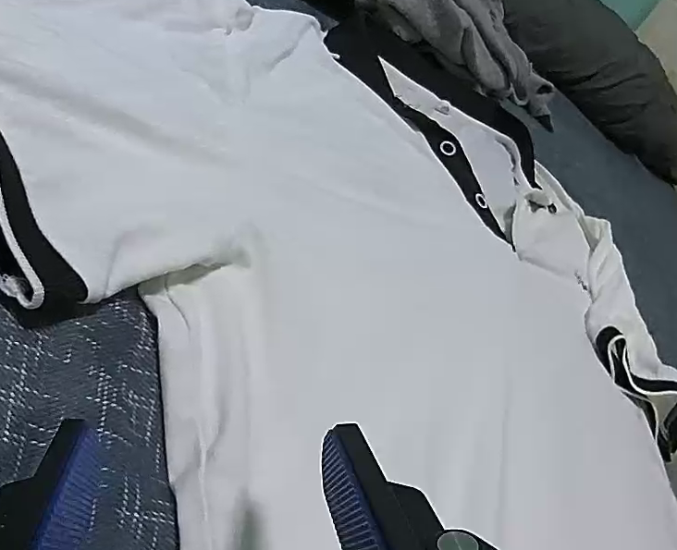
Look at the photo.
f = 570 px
So how far away from us is the point at 496,423 in this picture? -> 25.0 cm
Compute the depth of the soft polo shirt at pixel 300,253 in camera coordinates. -> 22.3 cm
depth of the point at 248,263 -> 20.3 cm
depth check: the point at 645,421 vs the point at 416,362, which is farther -> the point at 645,421
